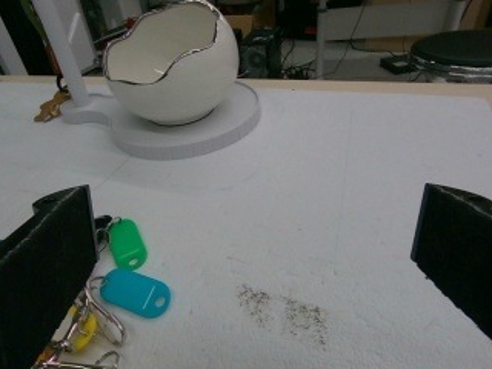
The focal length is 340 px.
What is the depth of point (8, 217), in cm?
28.0
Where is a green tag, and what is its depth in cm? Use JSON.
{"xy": [126, 242], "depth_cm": 23.0}
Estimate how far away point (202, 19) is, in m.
0.330
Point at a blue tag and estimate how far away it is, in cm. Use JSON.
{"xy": [131, 289], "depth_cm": 19.8}
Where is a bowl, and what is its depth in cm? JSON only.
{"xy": [162, 93], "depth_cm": 29.1}
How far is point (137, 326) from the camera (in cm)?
18.6
